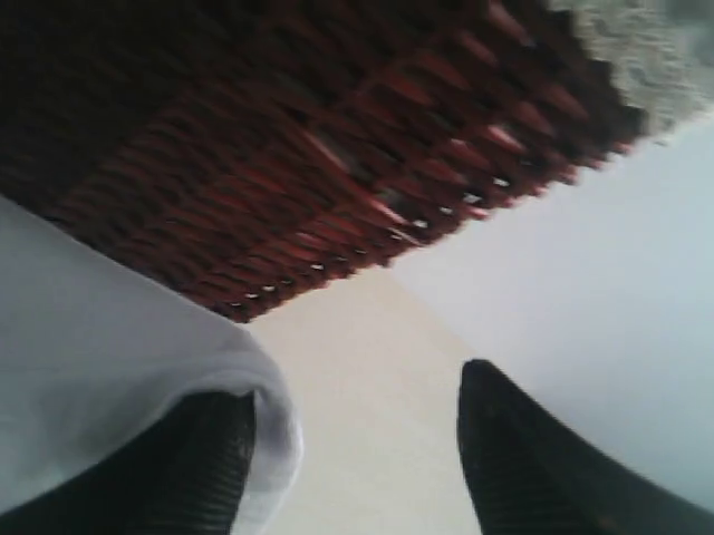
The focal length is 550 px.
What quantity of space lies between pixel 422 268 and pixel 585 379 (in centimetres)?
30.4

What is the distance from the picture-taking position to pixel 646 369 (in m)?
0.718

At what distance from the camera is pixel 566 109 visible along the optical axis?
0.701 feet

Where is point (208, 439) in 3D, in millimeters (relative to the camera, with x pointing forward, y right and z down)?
(87, -23, 31)

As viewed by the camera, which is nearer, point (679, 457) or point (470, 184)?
point (470, 184)

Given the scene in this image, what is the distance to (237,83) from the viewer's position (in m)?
0.217

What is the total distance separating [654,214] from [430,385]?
28.9cm

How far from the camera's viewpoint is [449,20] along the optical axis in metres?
0.192

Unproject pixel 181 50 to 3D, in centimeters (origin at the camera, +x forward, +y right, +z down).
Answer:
(21.1, -6.6, -7.4)

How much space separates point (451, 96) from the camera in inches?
8.42

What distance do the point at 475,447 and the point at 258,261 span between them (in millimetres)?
208

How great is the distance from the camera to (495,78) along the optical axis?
8.12 inches

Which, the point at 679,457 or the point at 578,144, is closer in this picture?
the point at 578,144

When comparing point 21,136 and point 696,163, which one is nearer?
point 21,136

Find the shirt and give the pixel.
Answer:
(112, 367)

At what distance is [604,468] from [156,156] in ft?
0.730

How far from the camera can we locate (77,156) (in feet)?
0.830

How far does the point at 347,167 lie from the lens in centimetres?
24.2
